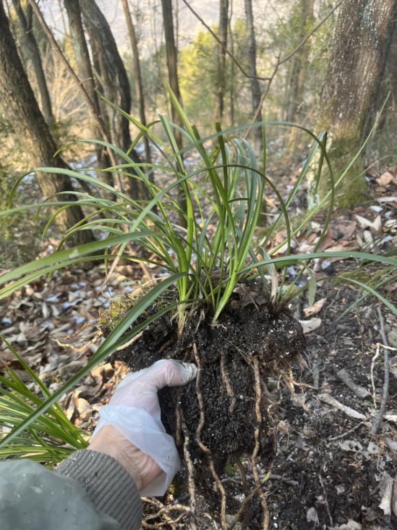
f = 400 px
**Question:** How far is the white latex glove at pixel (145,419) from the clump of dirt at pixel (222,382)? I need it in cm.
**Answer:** 10.3 cm

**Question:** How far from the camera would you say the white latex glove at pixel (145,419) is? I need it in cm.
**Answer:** 47.6 cm

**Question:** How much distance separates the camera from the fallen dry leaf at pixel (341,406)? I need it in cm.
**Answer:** 61.3 cm

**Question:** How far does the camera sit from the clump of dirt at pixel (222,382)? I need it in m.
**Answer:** 0.470 m

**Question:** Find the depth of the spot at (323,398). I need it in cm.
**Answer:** 63.1 cm

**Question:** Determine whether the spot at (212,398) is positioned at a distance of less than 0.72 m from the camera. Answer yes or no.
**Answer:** yes

